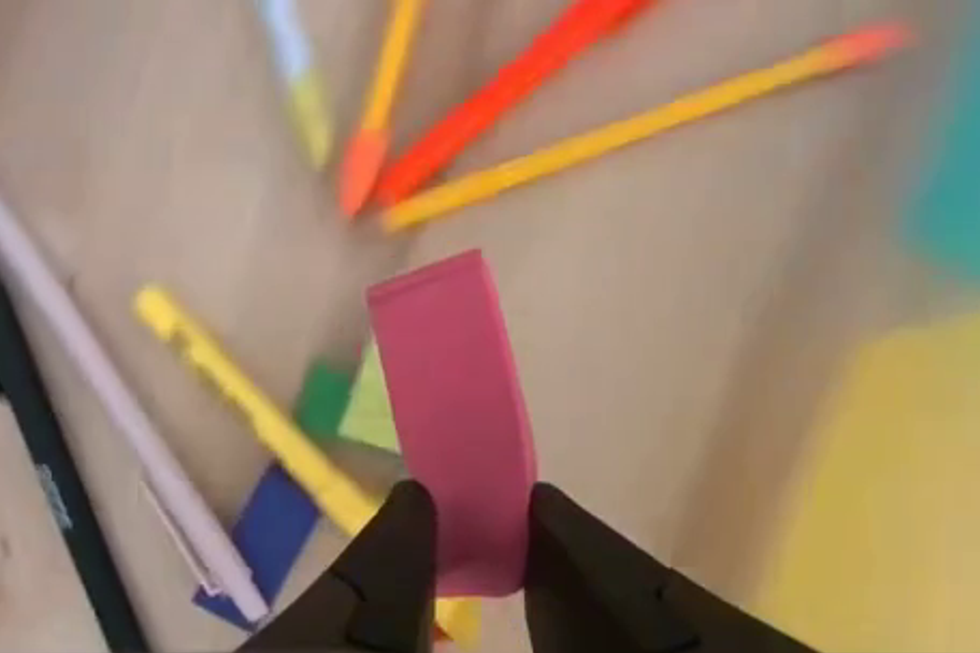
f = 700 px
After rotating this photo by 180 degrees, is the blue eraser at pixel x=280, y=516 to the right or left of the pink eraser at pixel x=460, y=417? Right.
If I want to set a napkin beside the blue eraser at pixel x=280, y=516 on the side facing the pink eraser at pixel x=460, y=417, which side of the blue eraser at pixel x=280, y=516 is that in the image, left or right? Right.
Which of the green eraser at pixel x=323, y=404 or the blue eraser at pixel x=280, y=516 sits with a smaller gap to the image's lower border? The blue eraser.
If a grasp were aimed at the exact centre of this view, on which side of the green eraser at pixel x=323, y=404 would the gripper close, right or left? Right.
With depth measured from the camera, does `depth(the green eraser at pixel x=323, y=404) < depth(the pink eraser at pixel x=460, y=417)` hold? No.
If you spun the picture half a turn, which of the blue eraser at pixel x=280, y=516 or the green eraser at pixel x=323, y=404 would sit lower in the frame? The green eraser.
